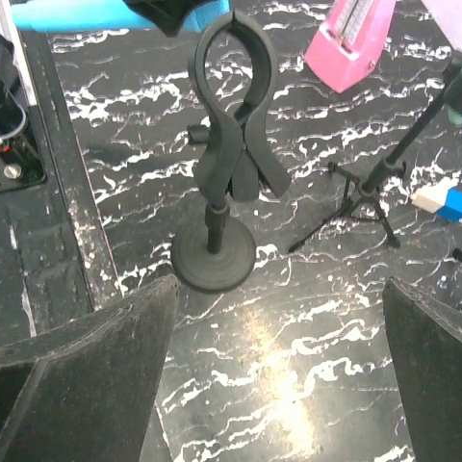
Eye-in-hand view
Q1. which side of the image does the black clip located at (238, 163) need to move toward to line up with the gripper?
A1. right

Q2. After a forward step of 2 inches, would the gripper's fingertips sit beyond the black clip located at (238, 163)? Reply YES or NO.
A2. NO

